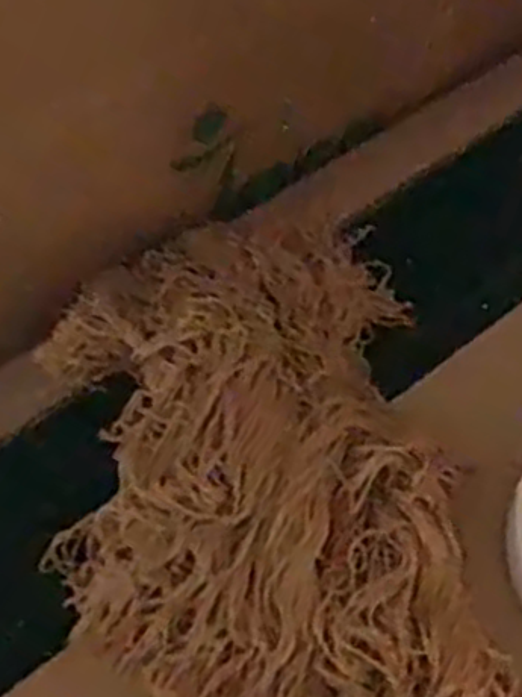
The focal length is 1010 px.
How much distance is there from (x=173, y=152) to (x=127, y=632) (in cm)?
31.4

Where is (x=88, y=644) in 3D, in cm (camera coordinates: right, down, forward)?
(-10.1, 17.4, 63.6)

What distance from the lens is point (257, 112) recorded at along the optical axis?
73.3cm

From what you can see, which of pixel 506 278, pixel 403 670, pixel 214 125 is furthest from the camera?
pixel 506 278

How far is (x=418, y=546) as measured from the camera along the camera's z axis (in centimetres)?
60.1

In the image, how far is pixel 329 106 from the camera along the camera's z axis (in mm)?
768

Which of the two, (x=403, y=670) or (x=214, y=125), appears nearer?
(x=403, y=670)

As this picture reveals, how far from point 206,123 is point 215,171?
40 mm

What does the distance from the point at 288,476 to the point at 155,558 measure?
9.1cm

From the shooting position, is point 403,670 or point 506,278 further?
point 506,278

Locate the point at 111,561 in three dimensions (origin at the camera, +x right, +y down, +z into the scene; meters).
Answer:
(-0.089, 0.126, 0.635)

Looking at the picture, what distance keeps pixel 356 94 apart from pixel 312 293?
0.568ft

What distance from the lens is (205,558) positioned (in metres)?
0.614

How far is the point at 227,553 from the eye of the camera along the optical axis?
612mm

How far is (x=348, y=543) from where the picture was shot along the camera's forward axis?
607 mm

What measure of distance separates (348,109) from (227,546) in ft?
1.166

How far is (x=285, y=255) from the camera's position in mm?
732

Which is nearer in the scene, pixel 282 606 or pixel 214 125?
pixel 282 606

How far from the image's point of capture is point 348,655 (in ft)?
1.948

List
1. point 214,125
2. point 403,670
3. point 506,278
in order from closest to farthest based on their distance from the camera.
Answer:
point 403,670 → point 214,125 → point 506,278

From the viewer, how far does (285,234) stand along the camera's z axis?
2.464 feet

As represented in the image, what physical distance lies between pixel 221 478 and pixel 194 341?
0.294 ft

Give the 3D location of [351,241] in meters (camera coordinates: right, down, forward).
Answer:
(0.070, -0.082, 0.766)
